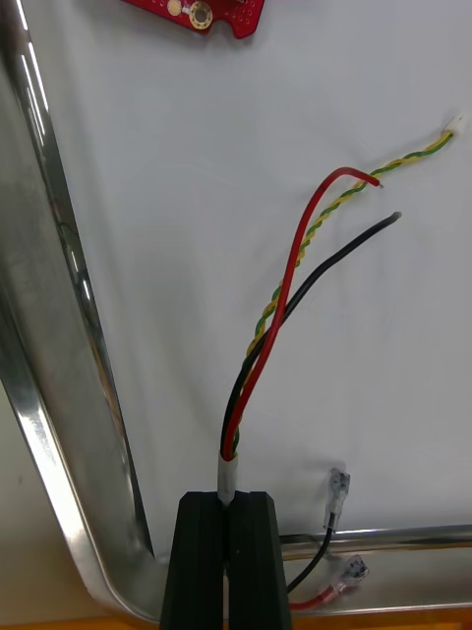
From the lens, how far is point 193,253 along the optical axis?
130 millimetres

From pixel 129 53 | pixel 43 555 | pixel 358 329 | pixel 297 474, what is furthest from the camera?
pixel 43 555

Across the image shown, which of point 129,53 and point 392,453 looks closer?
point 129,53

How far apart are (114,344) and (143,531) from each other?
89 millimetres

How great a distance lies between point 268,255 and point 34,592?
211 mm

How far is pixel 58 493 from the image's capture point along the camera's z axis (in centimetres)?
13.2

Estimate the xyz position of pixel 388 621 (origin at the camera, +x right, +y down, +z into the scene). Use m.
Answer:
(0.065, 0.123, 0.154)

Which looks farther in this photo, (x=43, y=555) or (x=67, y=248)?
(x=43, y=555)

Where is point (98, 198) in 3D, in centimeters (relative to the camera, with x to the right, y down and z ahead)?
(-4.1, -3.7, 12.4)

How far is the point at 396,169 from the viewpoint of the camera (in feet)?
0.391

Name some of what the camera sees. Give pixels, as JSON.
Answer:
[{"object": "cables", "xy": [245, 403]}]

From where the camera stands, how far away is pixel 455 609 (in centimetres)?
15.1

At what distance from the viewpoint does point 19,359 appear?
0.112 metres

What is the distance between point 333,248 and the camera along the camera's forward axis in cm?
12.8

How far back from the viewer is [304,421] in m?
0.153

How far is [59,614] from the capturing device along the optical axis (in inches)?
8.10

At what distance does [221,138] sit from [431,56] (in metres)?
0.063

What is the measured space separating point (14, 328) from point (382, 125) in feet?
0.402
